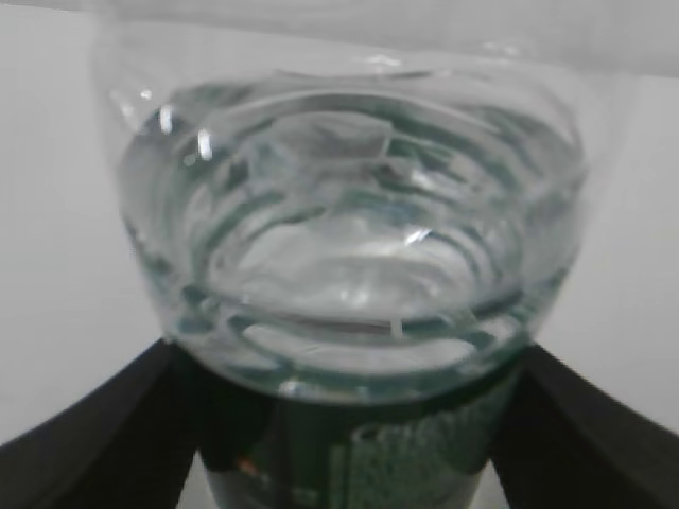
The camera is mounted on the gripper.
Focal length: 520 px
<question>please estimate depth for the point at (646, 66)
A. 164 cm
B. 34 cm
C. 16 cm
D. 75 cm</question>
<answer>B</answer>
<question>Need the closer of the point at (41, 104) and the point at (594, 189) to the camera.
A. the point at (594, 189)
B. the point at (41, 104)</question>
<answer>A</answer>
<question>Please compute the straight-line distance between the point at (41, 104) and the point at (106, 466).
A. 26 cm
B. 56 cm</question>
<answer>A</answer>
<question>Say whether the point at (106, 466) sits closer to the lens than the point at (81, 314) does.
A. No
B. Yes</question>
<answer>B</answer>
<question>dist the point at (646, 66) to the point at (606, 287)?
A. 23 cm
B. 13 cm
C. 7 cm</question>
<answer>A</answer>
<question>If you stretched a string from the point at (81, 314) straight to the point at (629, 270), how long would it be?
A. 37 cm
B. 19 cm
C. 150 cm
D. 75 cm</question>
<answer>B</answer>
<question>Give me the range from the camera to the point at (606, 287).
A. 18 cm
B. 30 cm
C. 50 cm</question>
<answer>A</answer>
